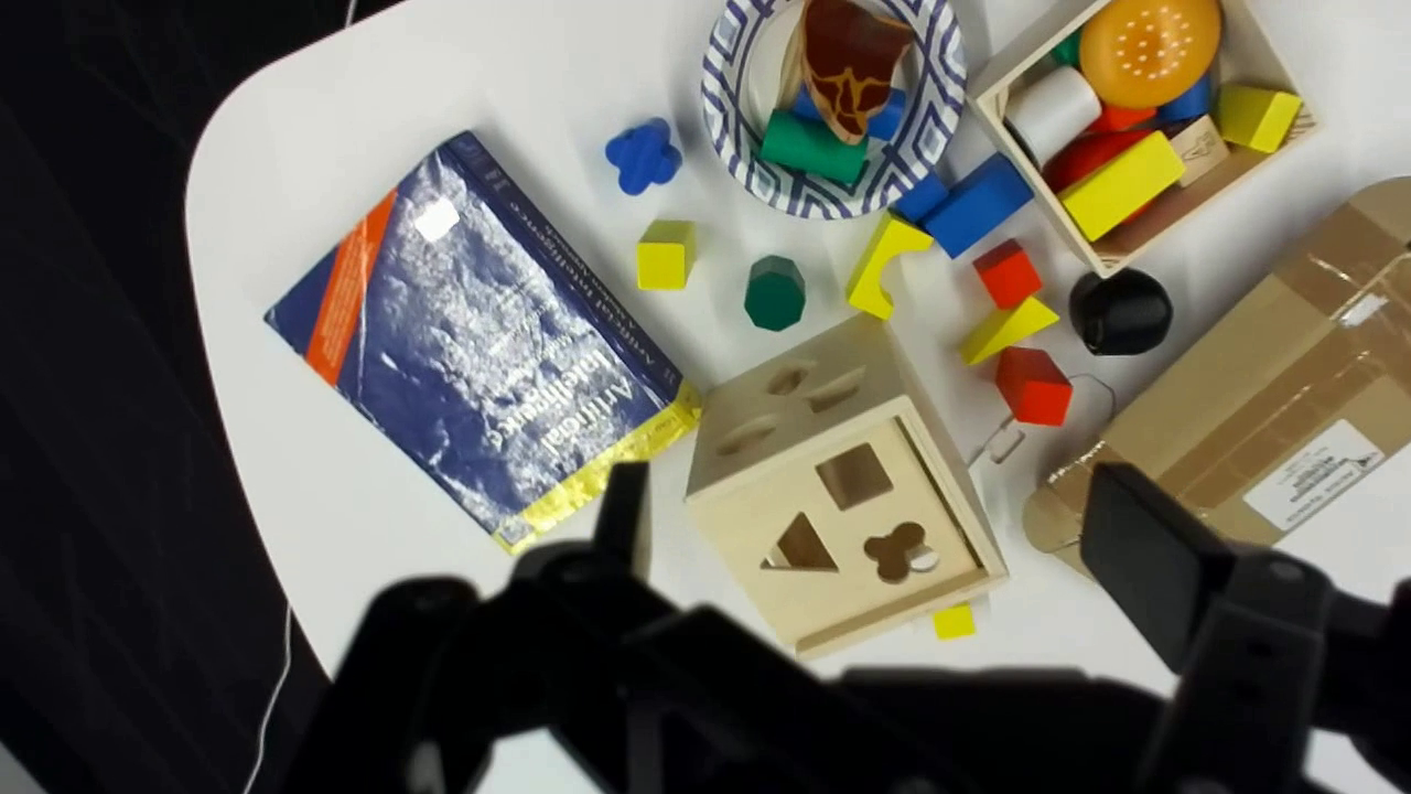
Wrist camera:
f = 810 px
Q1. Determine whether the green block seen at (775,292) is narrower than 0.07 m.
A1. yes

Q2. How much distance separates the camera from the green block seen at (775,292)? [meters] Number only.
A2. 0.515

